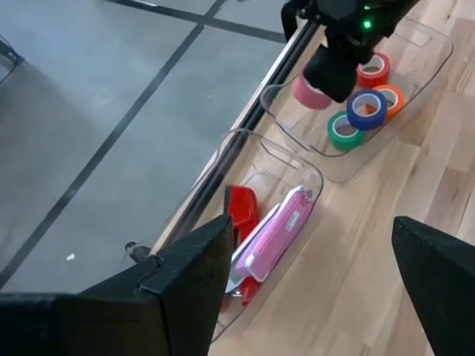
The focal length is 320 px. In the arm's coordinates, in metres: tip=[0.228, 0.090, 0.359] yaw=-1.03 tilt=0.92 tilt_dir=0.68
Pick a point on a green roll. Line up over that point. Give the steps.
Green roll: at (345, 134)
Going straight down, the gripper lands at: (345, 339)
Offset right in the image ≈ 0.031 m
Offset up in the image ≈ 0.291 m
Image right, in the arm's axes = (cos(yaw), sin(yaw)) = (cos(-1.03), sin(-1.03)) = (0.515, -0.857)
Image up, in the arm's axes = (-sin(yaw), cos(yaw)) = (0.857, 0.515)
Move = offset right * image right + offset up * image up = 0.031 * (0.515, -0.857) + 0.291 * (0.857, 0.515) = (0.265, 0.123) m
Target = tip + move = (0.228, 0.090) + (0.265, 0.123) = (0.493, 0.213) m
Distance to move = sqrt(0.265^2 + 0.123^2) = 0.292 m
Lined up before the move (within 0.02 m)? 0.292 >= 0.02, so no
